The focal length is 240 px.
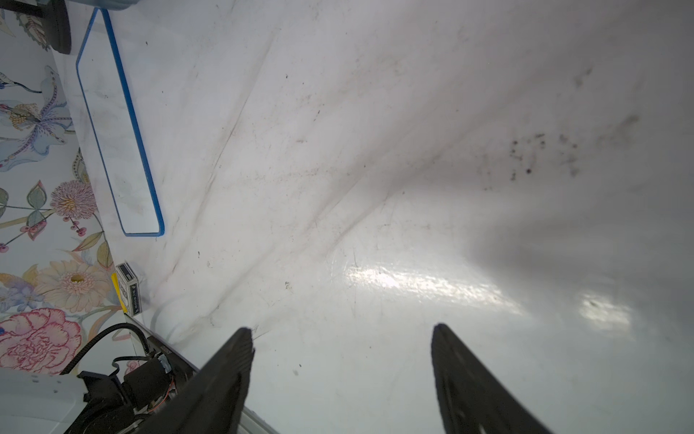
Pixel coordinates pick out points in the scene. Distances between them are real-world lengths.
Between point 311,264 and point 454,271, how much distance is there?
4.02 inches

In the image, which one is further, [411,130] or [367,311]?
[367,311]

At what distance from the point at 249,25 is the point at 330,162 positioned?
112mm

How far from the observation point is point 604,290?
0.10m

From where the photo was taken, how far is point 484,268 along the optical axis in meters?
0.12

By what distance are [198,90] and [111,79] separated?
249 mm

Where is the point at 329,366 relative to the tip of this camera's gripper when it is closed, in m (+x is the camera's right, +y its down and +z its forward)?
(-0.009, 0.070, 0.104)

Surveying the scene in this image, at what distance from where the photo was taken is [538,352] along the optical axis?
0.11 m

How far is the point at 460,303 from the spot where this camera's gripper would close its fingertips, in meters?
0.07

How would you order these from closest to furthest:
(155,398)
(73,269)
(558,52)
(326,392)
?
(558,52) → (326,392) → (155,398) → (73,269)

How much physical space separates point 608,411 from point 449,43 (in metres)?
0.16

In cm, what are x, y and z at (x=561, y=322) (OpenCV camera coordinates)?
(9.6, 4.6, 10.5)

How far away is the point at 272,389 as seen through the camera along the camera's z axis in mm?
261

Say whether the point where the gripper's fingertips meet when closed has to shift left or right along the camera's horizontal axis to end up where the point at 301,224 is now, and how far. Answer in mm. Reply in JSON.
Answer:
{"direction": "left", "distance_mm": 29}

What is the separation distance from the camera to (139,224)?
412 millimetres

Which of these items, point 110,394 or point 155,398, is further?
point 155,398

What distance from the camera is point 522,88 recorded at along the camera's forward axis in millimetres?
98

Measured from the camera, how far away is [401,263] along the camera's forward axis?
14.3 centimetres

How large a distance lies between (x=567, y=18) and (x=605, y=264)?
0.09 meters

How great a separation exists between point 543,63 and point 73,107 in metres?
0.81

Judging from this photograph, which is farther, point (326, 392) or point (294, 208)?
point (326, 392)

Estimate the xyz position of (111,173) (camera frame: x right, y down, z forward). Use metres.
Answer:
(-0.429, -0.061, 0.456)

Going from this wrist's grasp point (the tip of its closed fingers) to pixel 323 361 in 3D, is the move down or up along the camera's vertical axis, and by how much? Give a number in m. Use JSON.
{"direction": "down", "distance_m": 0.068}

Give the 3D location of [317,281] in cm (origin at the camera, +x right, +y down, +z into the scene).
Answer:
(-1.7, 5.3, 18.8)

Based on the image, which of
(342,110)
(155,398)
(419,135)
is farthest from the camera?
(155,398)

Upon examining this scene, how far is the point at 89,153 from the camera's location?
527 millimetres

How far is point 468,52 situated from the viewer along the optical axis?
10.6 cm
